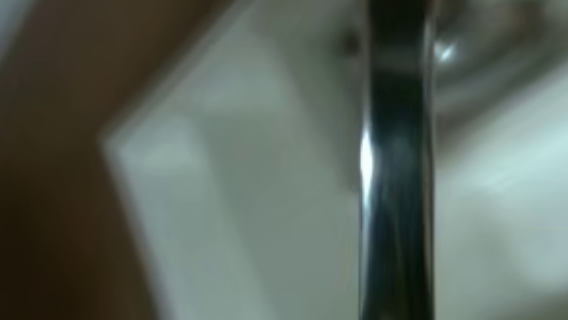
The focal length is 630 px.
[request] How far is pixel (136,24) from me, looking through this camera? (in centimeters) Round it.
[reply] ~49 centimeters
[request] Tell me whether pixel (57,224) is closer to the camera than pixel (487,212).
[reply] No
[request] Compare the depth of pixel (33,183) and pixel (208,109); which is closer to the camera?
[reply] Pixel (208,109)
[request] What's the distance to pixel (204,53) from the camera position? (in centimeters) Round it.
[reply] ~34 centimeters
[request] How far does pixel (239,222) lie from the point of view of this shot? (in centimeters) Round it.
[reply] ~36 centimeters
